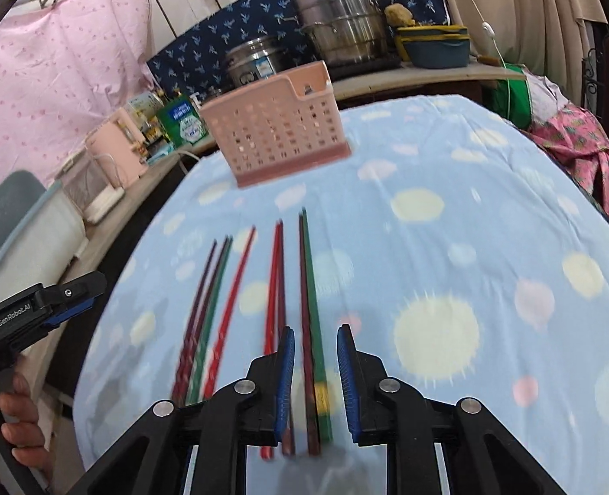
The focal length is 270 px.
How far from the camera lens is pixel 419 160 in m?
0.298

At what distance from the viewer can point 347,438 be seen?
0.425ft

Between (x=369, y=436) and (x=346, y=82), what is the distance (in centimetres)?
86.9

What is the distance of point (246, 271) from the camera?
0.267m

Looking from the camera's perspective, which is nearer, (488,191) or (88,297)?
(88,297)

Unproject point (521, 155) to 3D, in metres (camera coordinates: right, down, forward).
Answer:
(0.274, -0.126, 0.246)

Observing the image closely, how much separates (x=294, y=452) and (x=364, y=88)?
734mm

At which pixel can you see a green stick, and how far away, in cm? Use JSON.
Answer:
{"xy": [313, 307], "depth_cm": 20.6}

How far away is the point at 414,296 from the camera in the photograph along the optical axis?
18.2 centimetres

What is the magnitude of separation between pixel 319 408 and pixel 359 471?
0.050m

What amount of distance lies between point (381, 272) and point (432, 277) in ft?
0.137

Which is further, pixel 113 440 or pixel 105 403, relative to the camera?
pixel 105 403

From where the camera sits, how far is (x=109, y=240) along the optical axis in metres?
0.446

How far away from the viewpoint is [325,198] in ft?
0.993

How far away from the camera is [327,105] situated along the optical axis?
0.325 metres

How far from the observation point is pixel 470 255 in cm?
18.5

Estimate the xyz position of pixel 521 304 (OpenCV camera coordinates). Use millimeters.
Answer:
(154, 37, 141)

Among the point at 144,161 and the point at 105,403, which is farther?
the point at 144,161
